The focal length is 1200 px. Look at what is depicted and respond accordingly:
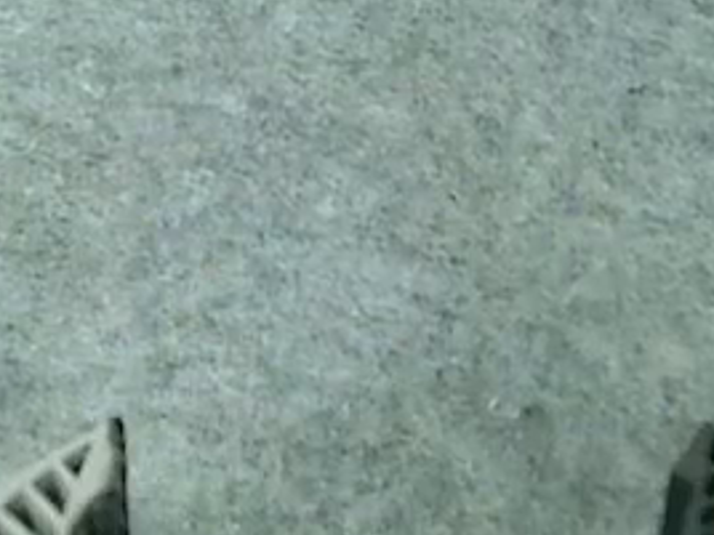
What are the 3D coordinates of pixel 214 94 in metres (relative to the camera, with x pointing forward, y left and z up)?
(0.251, 0.030, 0.036)

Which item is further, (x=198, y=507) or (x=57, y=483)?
(x=198, y=507)

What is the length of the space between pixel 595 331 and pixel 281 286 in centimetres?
6.4

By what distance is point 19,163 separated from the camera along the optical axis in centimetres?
23.2

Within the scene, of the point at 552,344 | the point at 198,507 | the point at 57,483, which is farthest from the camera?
the point at 552,344

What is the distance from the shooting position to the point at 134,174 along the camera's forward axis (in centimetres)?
23.8

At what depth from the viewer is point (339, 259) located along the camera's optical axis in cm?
24.0

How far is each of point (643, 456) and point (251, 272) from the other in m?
0.083

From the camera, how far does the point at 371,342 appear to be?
0.234 m

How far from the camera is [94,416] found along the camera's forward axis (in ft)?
0.699

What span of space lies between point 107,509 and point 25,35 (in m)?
0.159

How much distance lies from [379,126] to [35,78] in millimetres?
73

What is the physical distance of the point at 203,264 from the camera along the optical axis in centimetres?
23.2

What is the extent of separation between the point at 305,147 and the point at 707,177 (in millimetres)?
90

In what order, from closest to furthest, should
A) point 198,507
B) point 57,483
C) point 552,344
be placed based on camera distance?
point 57,483 → point 198,507 → point 552,344

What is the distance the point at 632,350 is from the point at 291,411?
0.072m

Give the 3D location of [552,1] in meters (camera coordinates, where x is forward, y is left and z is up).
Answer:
(0.285, -0.045, 0.062)

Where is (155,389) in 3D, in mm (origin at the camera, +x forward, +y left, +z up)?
(218, 37, -22)

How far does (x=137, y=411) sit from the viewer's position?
0.216 m

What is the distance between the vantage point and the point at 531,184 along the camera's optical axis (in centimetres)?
25.9

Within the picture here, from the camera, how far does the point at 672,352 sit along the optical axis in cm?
24.9

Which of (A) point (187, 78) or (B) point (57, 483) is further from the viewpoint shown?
(A) point (187, 78)
